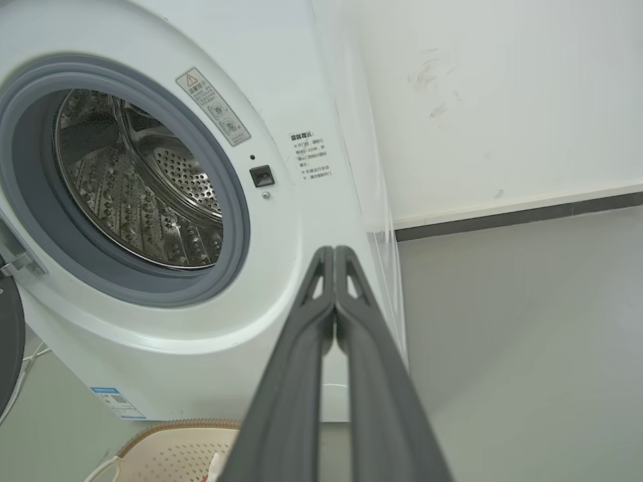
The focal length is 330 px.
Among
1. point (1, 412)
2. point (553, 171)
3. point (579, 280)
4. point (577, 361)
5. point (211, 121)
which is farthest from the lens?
point (553, 171)

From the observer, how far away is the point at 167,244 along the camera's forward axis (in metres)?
0.77

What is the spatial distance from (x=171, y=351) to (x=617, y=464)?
673mm

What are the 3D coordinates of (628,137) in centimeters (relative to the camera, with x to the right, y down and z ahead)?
(76.2, -25.7, 76.7)

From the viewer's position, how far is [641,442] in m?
0.43

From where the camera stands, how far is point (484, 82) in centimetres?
77.2

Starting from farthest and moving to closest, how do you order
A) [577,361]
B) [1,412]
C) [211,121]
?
[577,361]
[1,412]
[211,121]

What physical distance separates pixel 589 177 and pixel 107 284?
3.639ft

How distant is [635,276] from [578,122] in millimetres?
386

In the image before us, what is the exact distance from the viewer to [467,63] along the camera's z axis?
75.9 cm

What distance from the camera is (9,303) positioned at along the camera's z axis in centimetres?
46.7

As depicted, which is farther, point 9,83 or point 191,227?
point 191,227

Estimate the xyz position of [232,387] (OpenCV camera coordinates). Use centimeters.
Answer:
(-15.0, 24.6, 55.6)

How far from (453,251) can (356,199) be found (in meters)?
0.68

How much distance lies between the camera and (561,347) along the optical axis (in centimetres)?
59.5

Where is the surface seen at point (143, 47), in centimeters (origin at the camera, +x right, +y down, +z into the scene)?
(-16.9, -18.3, 30.7)

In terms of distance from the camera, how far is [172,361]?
541 mm

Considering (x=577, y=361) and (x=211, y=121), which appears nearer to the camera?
(x=211, y=121)

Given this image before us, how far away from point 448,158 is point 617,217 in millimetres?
480

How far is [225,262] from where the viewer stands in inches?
16.90

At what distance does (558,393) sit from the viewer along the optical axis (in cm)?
52.8

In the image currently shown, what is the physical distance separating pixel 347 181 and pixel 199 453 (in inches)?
19.96

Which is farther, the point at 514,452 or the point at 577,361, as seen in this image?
the point at 577,361
